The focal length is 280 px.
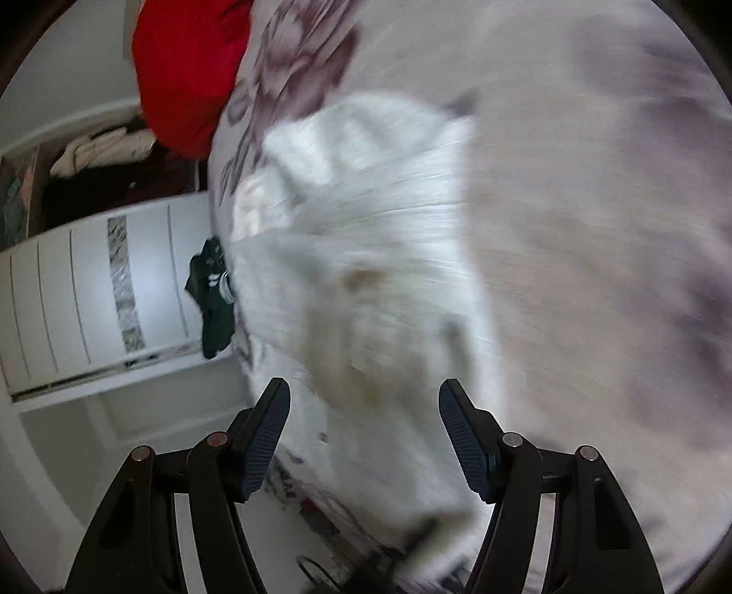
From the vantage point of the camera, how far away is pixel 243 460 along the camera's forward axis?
0.226 ft

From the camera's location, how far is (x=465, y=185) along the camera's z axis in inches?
5.77

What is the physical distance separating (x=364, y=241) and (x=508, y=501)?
0.195m

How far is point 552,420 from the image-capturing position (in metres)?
0.128

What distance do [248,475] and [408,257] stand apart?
158mm

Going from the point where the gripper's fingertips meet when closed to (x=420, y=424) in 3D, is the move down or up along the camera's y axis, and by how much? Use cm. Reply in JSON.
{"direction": "down", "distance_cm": 5.5}

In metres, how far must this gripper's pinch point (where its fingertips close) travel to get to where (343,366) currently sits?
0.151

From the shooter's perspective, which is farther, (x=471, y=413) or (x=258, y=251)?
(x=258, y=251)

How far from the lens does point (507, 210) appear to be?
13.2cm

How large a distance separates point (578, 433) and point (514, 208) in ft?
0.425

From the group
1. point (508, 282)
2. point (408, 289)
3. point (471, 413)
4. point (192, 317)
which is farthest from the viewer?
point (192, 317)

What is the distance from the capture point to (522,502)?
0.158 ft

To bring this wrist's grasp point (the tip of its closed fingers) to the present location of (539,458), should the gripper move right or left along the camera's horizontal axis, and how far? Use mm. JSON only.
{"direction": "right", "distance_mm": 49}

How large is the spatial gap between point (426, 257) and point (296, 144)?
0.203m

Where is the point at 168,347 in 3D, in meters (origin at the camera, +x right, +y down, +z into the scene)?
(-1.274, 0.244, 1.537)

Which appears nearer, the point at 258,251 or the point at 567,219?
the point at 567,219

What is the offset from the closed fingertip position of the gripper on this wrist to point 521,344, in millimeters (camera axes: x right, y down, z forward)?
(86, -17, 11)

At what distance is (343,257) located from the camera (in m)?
0.241

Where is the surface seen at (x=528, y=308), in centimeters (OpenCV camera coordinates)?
(8.8, -0.1, 13.4)

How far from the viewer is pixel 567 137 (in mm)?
91

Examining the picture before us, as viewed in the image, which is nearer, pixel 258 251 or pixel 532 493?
pixel 532 493

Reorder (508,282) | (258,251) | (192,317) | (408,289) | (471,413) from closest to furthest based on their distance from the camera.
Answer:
(471,413) < (508,282) < (408,289) < (258,251) < (192,317)

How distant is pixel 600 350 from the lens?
0.338 feet

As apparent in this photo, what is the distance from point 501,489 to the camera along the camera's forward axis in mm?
60

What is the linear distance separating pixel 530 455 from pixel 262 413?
87 millimetres

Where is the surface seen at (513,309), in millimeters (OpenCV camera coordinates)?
(82, 0, 141)

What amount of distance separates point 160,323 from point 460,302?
1.889m
